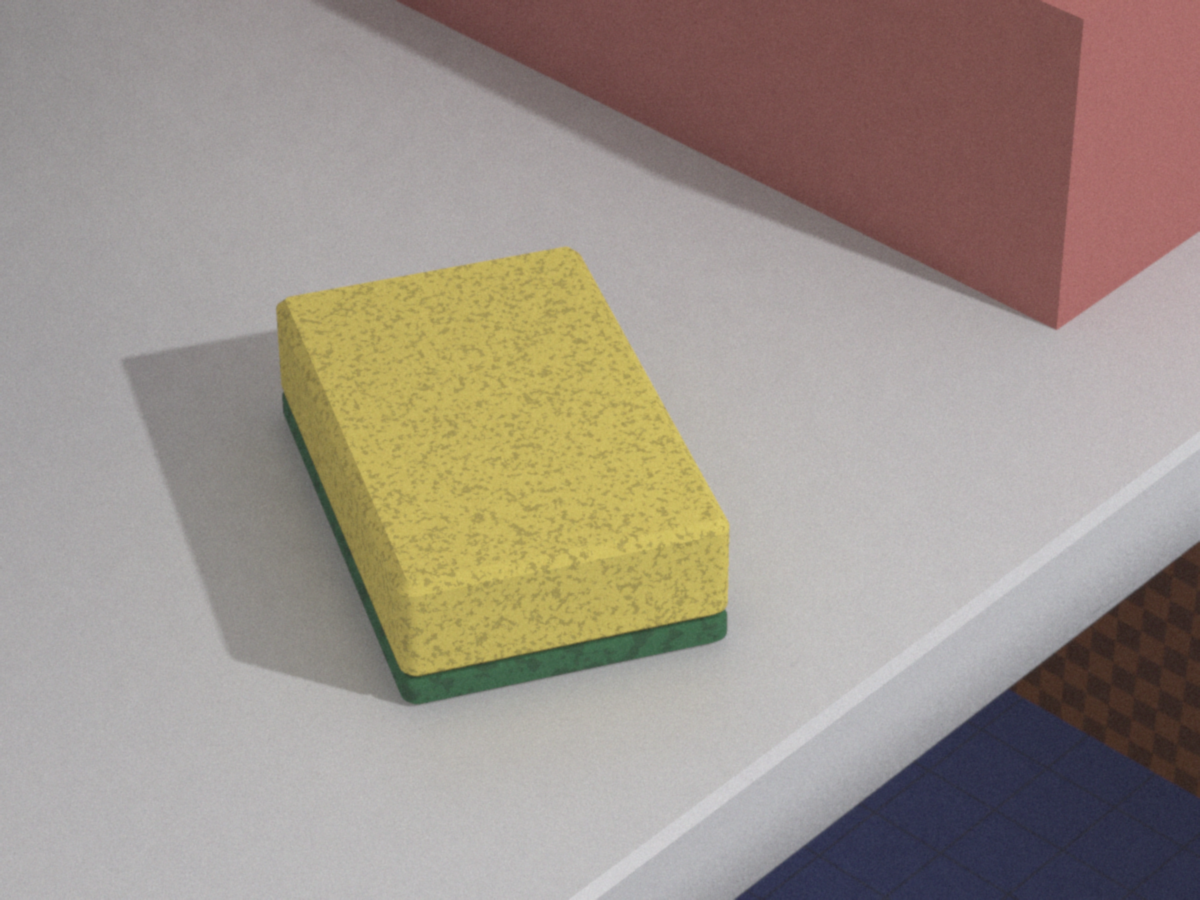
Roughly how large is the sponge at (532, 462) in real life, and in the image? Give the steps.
Physical size: about 7.3 cm
Edges: (322, 507), (678, 432)
Size in pixels = sqrt((678 - 322)^2 + (507 - 432)^2) = 364 px
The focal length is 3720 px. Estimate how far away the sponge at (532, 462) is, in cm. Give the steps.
Distance = focal length * physical size / size in pixels = 3720 * 7.3 / 364 = 74.6 cm
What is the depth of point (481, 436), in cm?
70.0
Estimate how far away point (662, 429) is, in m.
0.701
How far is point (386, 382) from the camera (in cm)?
71.3
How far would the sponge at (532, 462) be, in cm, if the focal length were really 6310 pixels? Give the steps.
Distance = focal length * physical size / size in pixels = 6310 * 7.3 / 364 = 126.5 cm
